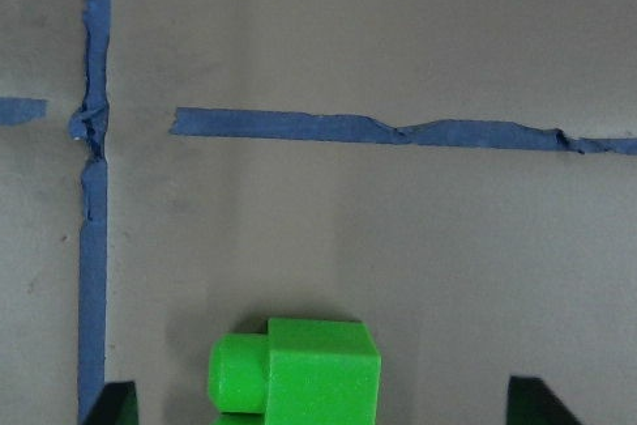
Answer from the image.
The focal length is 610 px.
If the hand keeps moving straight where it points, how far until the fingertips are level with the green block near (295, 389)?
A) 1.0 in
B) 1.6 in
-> B)
